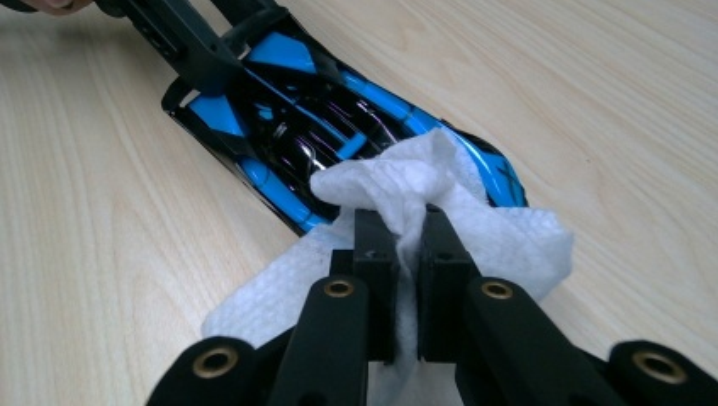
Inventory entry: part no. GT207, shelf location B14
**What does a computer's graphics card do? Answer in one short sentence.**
It processes and produces the images shown on the computer's display.

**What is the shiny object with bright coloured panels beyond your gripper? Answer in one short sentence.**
It is a glossy blue and black plastic object that looks like a toy car, though I can't be sure.

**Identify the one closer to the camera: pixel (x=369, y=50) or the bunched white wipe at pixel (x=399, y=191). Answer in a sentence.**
Comparing how far pixel (x=369, y=50) and the bunched white wipe at pixel (x=399, y=191) are from the camera, the nearer is the bunched white wipe at pixel (x=399, y=191).

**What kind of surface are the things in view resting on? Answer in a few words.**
A light wood-grain tabletop

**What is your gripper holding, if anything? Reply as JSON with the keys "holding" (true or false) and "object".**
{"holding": true, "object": "white wipe"}

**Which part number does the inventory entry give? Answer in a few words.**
GT207

